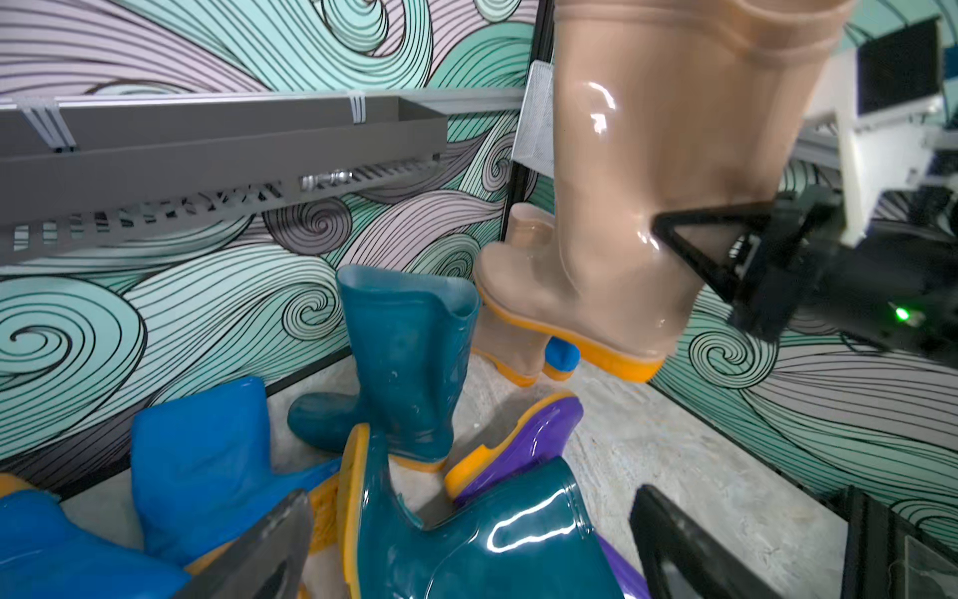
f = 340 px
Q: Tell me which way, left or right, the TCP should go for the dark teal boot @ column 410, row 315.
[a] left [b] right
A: [a] left
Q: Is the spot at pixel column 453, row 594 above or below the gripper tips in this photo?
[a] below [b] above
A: [a] below
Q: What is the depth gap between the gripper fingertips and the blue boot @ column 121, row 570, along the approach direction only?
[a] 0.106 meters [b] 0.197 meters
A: [a] 0.106 meters
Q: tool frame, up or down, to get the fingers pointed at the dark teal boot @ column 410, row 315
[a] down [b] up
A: [a] down
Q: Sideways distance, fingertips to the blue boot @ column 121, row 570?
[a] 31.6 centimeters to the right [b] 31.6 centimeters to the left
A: [b] 31.6 centimeters to the left
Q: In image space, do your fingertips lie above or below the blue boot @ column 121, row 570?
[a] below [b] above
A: [b] above
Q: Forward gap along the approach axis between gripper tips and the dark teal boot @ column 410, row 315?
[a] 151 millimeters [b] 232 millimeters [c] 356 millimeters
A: [b] 232 millimeters
